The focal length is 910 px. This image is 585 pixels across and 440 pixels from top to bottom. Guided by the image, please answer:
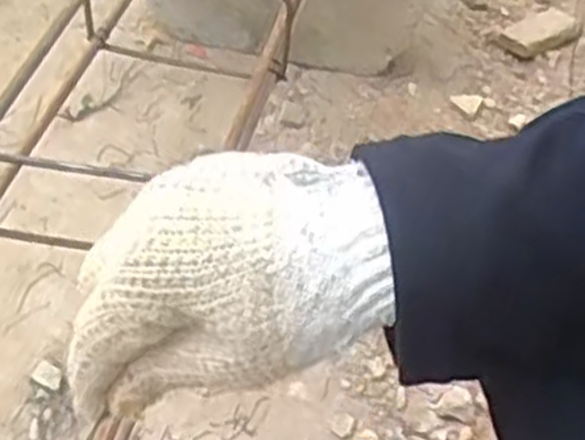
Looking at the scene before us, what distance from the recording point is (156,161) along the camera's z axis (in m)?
0.875

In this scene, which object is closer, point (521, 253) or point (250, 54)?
point (521, 253)

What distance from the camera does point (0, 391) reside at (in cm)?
69.5

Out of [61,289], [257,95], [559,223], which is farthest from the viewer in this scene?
[61,289]

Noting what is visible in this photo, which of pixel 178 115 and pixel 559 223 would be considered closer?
pixel 559 223

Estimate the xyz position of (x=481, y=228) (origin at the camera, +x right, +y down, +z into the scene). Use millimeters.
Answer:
(58, 3, 280)

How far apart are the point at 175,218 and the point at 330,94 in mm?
653

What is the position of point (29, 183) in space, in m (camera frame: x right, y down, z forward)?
(-0.236, -0.033, 0.828)

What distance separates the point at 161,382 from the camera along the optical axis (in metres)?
0.326

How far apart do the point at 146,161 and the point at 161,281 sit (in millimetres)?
595

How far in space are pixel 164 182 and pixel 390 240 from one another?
0.080m

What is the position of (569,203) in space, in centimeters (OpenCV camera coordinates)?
(8.7, -0.5, 28.3)

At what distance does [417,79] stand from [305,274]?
697mm

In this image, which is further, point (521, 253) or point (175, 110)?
point (175, 110)

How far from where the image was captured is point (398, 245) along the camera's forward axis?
0.935 feet

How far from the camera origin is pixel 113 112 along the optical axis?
0.914 metres

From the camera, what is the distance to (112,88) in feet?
3.061

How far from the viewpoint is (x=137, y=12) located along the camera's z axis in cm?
100.0

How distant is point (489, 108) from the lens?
92.4 centimetres

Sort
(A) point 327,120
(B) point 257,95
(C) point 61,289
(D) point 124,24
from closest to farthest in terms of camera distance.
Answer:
(B) point 257,95, (C) point 61,289, (A) point 327,120, (D) point 124,24

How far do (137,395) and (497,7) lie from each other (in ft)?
2.704

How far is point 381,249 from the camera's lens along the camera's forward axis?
11.22 inches

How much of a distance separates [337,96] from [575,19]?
296 millimetres
